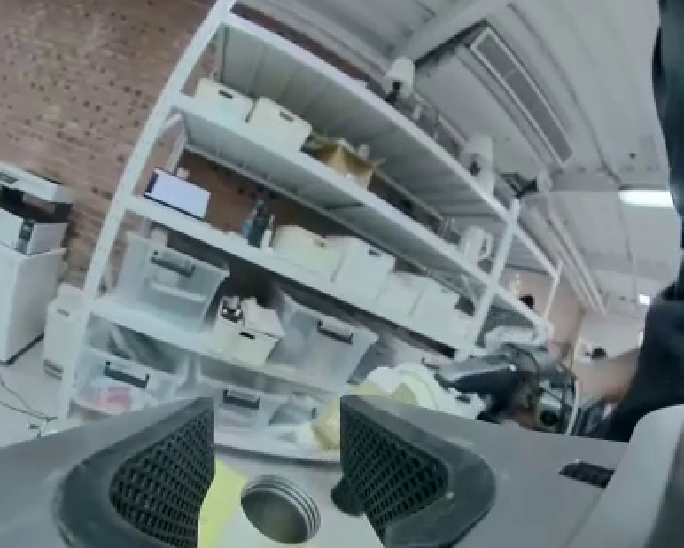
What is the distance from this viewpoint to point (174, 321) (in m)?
0.96

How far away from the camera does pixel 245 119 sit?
39.05 inches

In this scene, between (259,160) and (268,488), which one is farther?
(259,160)

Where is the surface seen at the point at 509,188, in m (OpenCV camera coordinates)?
(1.732, -0.834, 2.596)

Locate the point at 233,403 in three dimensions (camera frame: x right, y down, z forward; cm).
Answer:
(-44.2, 56.3, 102.0)

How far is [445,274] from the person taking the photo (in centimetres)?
230.9

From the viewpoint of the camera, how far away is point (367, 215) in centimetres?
143.2

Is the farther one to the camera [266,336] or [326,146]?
[326,146]

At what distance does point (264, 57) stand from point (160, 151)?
32.25 inches

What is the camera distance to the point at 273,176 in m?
1.41

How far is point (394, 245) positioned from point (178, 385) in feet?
5.36

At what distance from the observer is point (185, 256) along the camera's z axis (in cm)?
89.0

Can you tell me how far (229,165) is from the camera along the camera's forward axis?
142.6 cm

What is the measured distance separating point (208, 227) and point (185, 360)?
589mm

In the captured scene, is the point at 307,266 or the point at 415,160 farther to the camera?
the point at 415,160

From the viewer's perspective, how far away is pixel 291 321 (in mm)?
1082

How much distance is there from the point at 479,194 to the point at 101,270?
6.450 feet

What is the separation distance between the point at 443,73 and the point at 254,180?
1.49 metres

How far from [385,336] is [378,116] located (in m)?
1.17

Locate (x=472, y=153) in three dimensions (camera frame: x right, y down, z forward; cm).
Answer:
(85.9, -75.1, 163.6)

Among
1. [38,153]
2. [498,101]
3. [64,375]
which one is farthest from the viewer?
[498,101]

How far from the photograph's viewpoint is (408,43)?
65.37 inches

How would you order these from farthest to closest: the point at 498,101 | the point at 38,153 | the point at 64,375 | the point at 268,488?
the point at 498,101, the point at 38,153, the point at 64,375, the point at 268,488
